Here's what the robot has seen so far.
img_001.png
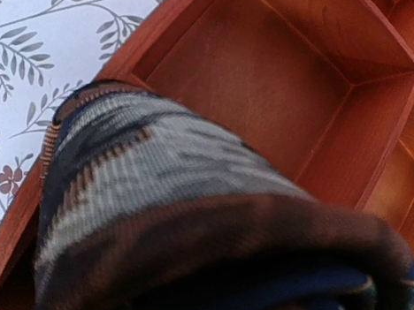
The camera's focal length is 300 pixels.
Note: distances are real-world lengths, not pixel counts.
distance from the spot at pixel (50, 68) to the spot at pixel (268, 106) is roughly 91 mm
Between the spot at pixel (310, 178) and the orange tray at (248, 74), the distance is 52 mm.
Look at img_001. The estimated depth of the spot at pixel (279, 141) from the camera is 127 mm.
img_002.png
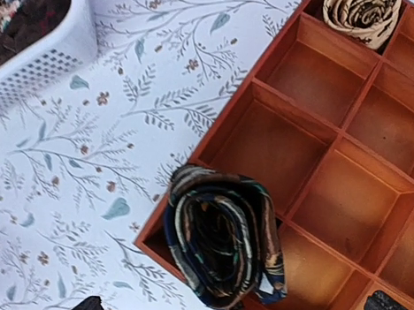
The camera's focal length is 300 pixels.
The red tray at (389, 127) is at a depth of 255 mm.
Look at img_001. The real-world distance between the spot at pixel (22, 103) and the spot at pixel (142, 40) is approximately 63 mm.
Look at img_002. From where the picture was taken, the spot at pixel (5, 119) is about 357 mm away.
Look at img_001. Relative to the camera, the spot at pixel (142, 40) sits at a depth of 77 mm.
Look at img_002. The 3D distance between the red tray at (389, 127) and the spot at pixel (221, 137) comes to 165 mm.
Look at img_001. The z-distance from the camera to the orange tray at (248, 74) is 123 mm.
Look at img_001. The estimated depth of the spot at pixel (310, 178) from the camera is 125 mm.
